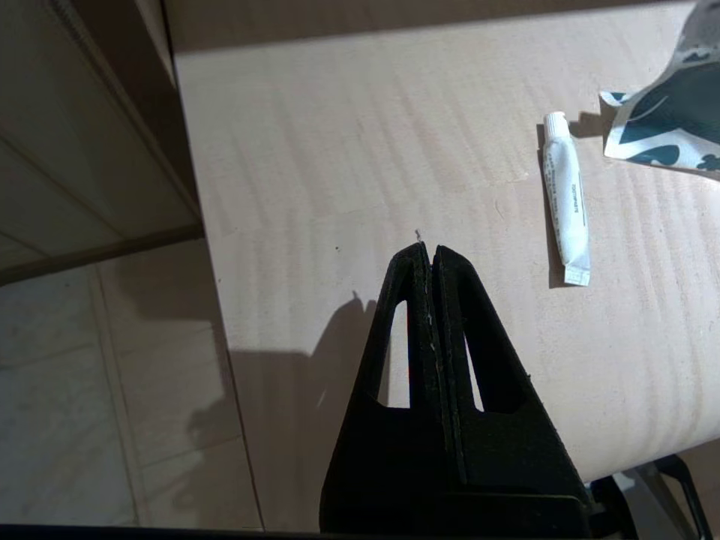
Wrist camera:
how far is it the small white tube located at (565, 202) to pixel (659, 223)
2 inches
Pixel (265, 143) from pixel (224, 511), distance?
35 inches
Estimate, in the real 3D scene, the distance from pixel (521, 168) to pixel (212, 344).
33 inches
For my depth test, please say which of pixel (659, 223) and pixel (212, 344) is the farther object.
Pixel (212, 344)
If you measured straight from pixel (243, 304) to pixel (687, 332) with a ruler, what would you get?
7 inches
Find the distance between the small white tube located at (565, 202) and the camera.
8 inches
